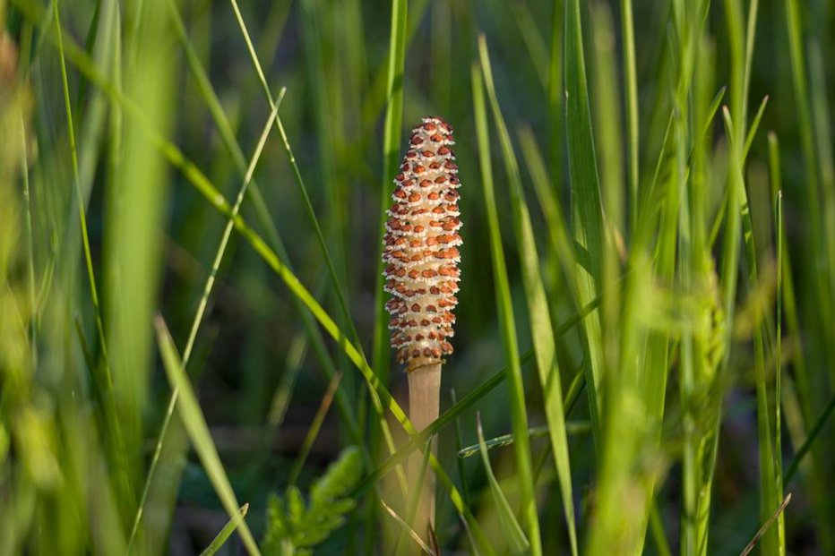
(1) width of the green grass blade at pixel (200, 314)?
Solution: Approx. 0.1 centimeters.
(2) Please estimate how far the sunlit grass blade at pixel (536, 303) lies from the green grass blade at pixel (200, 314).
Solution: Approx. 5.0 centimeters.
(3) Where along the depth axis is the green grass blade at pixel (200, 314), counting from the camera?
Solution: Approx. 20.0 centimeters.
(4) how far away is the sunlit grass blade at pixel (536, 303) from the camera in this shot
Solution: Approx. 17.5 centimeters.
